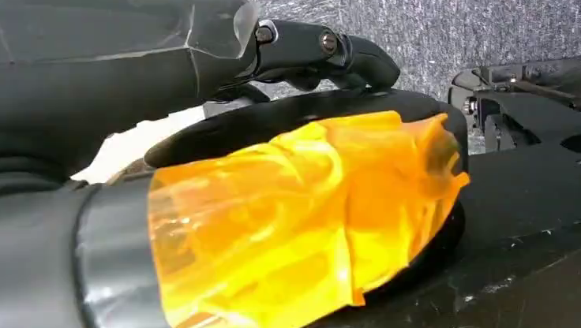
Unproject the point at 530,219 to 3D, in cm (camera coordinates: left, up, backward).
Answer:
(-7.0, -1.6, -9.3)

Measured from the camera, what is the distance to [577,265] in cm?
8.7

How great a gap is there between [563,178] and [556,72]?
1.179 ft

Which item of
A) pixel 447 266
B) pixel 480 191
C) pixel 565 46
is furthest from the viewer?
pixel 565 46

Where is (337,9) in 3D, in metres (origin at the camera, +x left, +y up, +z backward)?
(-0.068, 0.223, -0.490)

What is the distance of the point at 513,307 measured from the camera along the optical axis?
8.1 cm

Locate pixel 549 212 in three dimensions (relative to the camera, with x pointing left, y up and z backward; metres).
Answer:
(-0.078, -0.015, -0.096)

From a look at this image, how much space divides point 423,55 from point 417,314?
458mm

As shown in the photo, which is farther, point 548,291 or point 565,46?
point 565,46

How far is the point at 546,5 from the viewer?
0.389 m

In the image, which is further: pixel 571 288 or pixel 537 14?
pixel 537 14

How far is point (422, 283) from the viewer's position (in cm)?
7.6

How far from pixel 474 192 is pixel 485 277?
0.043 meters

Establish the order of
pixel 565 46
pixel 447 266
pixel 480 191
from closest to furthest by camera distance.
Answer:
pixel 447 266
pixel 480 191
pixel 565 46

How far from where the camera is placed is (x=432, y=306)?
7.4 centimetres

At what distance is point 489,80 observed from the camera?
0.412 metres

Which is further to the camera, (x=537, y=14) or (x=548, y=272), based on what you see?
(x=537, y=14)

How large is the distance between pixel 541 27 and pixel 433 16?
12.7 cm

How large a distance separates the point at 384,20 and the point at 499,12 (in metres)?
0.143

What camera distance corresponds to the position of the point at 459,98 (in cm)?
43.6

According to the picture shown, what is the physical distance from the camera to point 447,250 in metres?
0.085

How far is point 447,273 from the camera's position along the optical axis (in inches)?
3.08

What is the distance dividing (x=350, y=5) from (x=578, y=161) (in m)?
0.416
